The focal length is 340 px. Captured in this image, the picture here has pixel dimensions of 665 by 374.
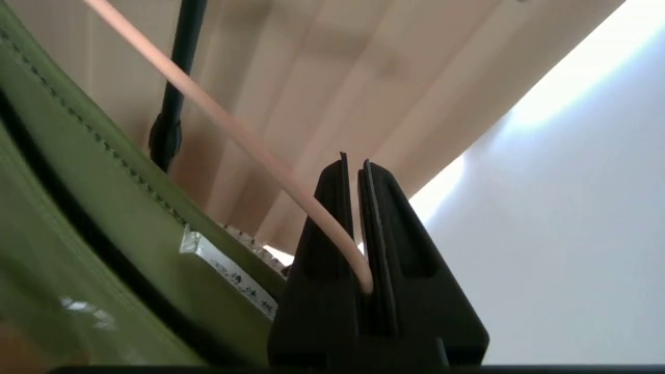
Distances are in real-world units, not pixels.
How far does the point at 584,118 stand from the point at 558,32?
7.13 inches

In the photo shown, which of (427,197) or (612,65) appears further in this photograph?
(427,197)

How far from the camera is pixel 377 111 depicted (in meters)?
0.806

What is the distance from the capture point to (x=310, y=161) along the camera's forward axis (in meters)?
0.918

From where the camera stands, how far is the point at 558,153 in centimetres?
71.4

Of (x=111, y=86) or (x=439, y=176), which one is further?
(x=439, y=176)

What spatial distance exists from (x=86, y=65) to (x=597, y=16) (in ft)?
3.193

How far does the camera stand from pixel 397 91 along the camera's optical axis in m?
0.769

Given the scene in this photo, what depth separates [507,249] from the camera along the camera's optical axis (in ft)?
2.577

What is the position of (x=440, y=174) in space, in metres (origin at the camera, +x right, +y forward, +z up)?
(0.312, 0.957, 0.041)

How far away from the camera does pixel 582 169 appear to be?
2.220ft

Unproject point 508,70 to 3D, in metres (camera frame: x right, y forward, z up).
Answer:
(0.388, 0.727, 0.257)

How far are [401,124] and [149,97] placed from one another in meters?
0.571

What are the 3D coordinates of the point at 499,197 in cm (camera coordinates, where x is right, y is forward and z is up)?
(40.9, 81.3, -2.3)

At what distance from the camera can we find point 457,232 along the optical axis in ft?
2.940

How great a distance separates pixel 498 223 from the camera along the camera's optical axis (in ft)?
2.659

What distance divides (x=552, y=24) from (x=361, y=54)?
377 millimetres

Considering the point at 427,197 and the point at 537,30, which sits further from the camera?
the point at 427,197

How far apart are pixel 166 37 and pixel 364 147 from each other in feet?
1.662

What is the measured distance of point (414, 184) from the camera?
102.6 cm

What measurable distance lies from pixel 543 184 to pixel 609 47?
0.953 feet
